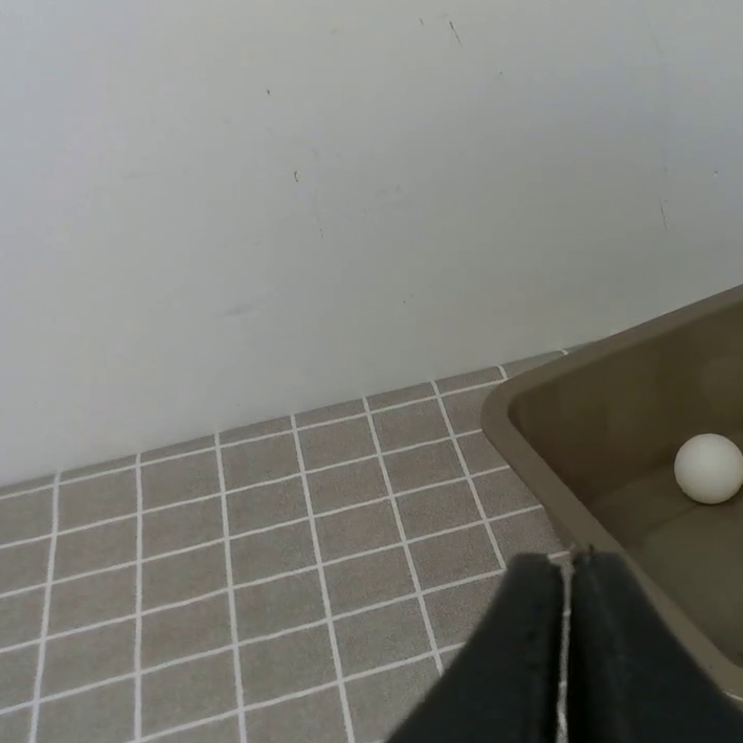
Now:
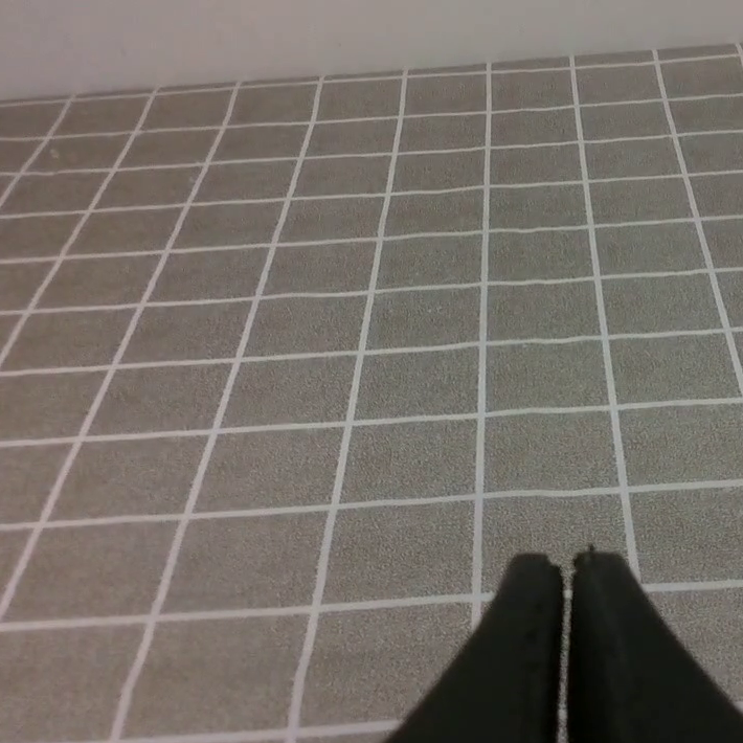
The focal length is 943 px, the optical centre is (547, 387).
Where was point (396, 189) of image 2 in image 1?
[144, 608]
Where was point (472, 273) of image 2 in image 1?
[225, 699]
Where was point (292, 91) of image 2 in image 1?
[29, 500]
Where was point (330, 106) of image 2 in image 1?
[69, 512]
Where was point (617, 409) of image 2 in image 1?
out of view
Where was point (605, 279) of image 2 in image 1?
[343, 682]
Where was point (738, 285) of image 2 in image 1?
hidden
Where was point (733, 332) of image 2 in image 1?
hidden
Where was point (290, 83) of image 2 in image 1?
[25, 490]
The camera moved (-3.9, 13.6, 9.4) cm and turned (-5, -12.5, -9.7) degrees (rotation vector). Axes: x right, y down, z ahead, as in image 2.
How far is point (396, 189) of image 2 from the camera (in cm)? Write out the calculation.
Same point in image 1: (144, 608)
Lens distortion: small
Without the rotation = (144, 608) rotated by (5, 12.5, 9.7) degrees = (351, 463)
Disparity in y = 463 - 189 = 274 px
Pixels from centre = 463 - 387 = 76 px
Depth = (focal length × move down - pixels from centre × move ahead) / disparity = (943 × 13.6 - 76 × 9.4) / 274 = (12824.8 - 714.4) / 274 = 12110.4 / 274 = 44.2 cm
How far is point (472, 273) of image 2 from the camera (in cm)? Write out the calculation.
Same point in image 1: (225, 699)
Lens distortion: small
Without the rotation = (225, 699) rotated by (5, 12.5, 9.7) degrees = (409, 559)
Disparity in y = 559 - 273 = 286 px
Pixels from centre = 559 - 387 = 172 px
Depth = (focal length × move down - pixels from centre × move ahead) / disparity = (943 × 13.6 - 172 × 9.4) / 286 = (12824.8 - 1616.8) / 286 = 11208 / 286 = 39.2 cm
